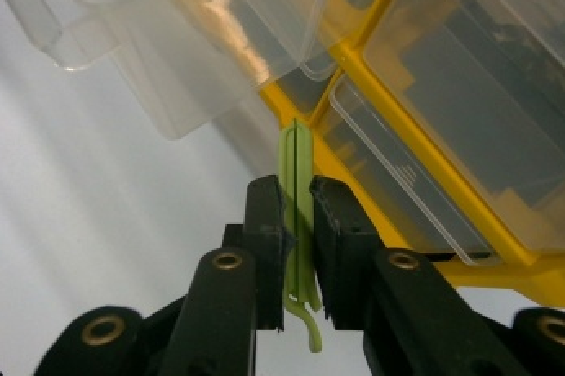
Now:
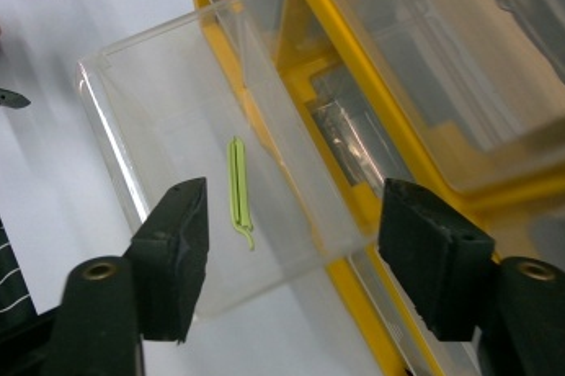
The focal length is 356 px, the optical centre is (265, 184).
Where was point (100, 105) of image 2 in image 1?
out of view
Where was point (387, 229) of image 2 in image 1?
on the gripper
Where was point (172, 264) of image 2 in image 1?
on the gripper
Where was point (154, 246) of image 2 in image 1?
on the gripper
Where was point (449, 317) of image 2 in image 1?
on the gripper
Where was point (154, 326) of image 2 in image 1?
on the gripper
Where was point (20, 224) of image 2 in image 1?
out of view
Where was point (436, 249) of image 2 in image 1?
on the gripper
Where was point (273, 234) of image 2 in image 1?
[235, 136]
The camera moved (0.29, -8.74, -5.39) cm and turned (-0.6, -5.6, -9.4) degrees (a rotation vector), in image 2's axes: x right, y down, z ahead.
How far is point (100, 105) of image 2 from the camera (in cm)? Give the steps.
Same point in image 1: out of view, so can't triangulate
Depth ≈ 14.6 cm
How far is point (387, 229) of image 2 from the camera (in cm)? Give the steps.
Same point in image 1: it moves with the camera, so can't triangulate
Depth ≈ 9.4 cm
